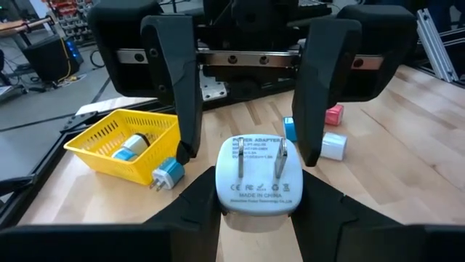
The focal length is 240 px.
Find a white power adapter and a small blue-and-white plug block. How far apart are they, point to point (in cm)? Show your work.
White power adapter: at (259, 178), depth ~ 7.9 cm
Small blue-and-white plug block: at (168, 173), depth ~ 31.5 cm
Difference in the image plane ~ 10.4 cm
Depth difference = 31.5 - 7.9 = 23.6 cm
Straight-line distance = sqrt(difference in the image plane**2 + depth difference**2) = sqrt(10.4**2 + 23.6**2) = 25.8 cm
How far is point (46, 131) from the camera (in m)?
2.465
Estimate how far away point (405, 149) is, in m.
0.313
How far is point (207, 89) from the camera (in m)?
0.518
